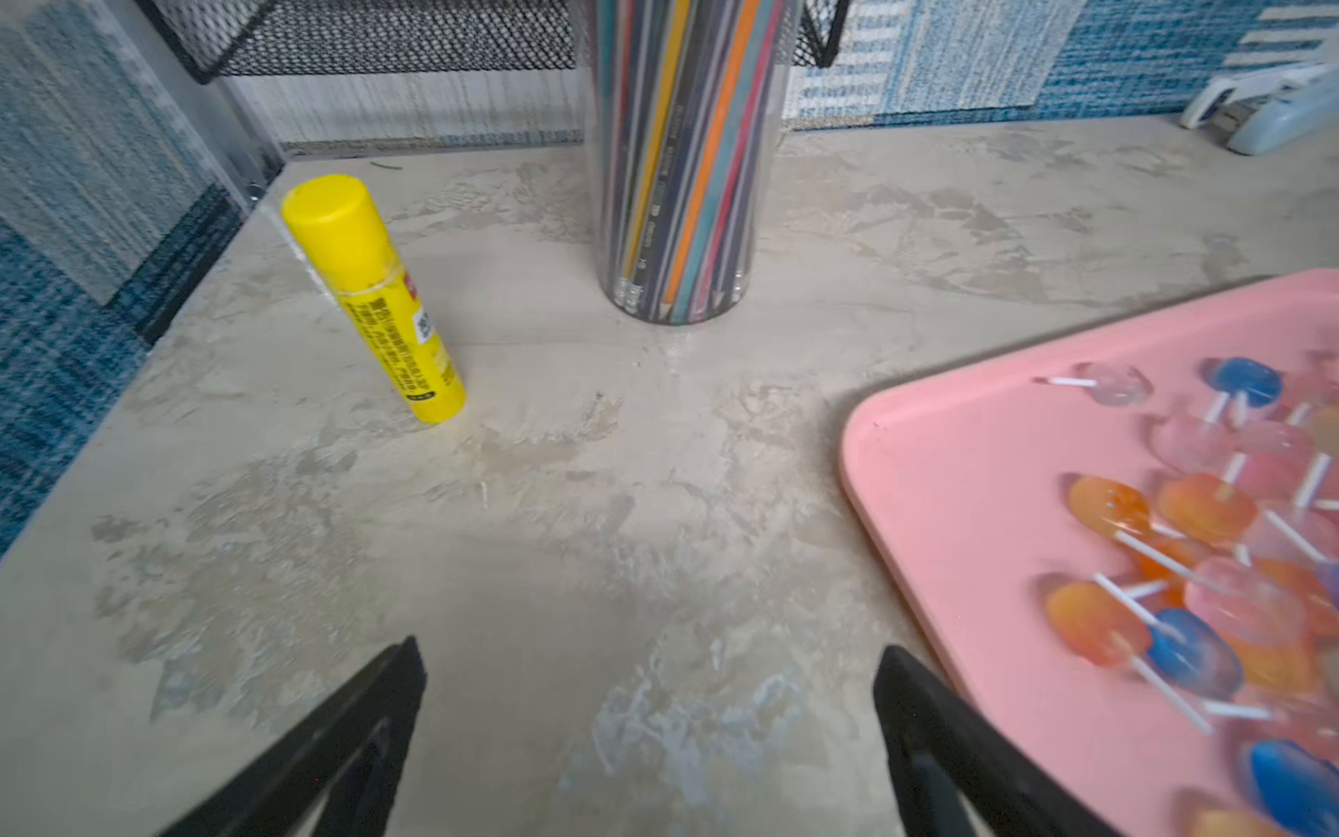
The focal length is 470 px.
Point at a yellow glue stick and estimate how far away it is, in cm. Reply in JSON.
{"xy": [377, 296], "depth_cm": 15.7}
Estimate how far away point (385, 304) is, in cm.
16.0
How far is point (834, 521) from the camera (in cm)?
17.8
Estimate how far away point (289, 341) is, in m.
0.241
